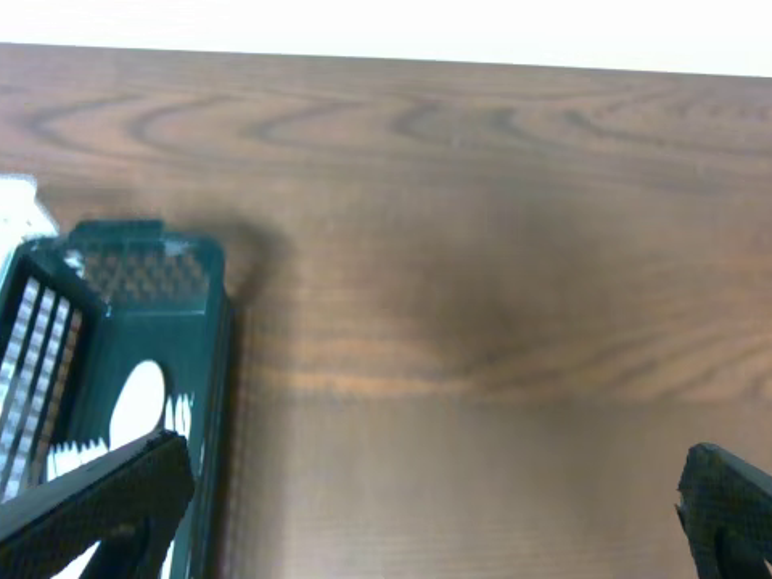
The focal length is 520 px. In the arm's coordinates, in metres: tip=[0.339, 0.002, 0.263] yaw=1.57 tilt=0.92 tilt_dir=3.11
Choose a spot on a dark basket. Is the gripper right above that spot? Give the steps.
Dark basket: pixel (111, 303)
Going straight down, the gripper lands at: (413, 542)
Offset right in the picture ≈ -0.223 m
Offset up in the picture ≈ 0.151 m
Picture right, in the arm's axes = (cos(yaw), sin(yaw)) = (cos(1.57), sin(1.57)) = (0.001, 1.000)
Picture up, in the arm's axes = (-sin(yaw), cos(yaw)) = (-1.000, 0.001)
Move = offset right * picture right + offset up * picture up = -0.223 * (0.001, 1.000) + 0.151 * (-1.000, 0.001) = (-0.151, -0.223) m
Goal = tip + move = (0.339, 0.002) + (-0.151, -0.223) = (0.188, -0.221) m
Distance to move = sqrt((-0.151)^2 + (-0.223)^2) = 0.269 m
Lined up (within 0.02 m)? 0.269 >= 0.02, so no
